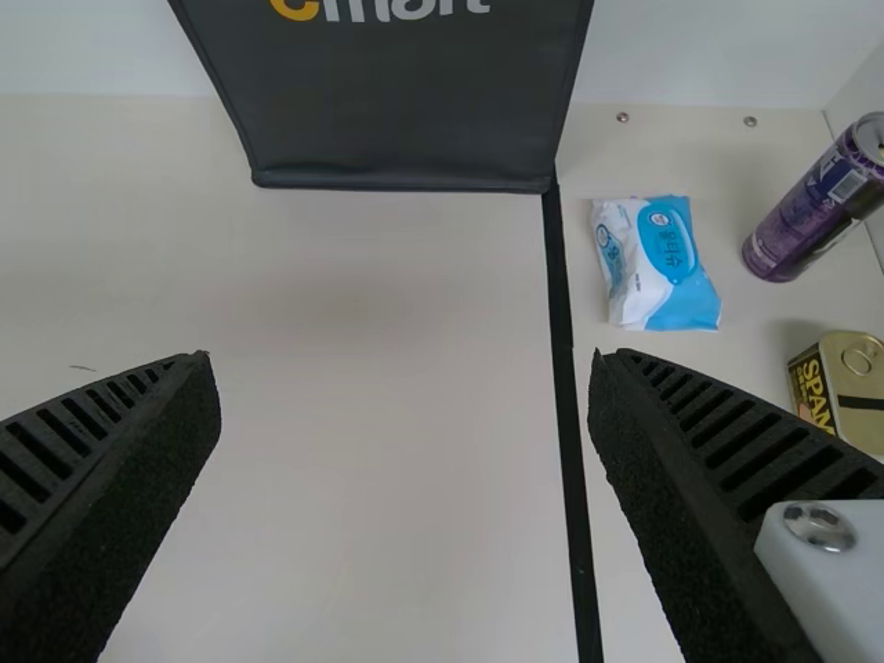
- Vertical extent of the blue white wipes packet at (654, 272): 6 cm
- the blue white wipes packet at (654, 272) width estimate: 8 cm
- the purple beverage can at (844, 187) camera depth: 39 cm
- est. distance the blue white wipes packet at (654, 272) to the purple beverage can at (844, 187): 14 cm
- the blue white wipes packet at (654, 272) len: 12 cm
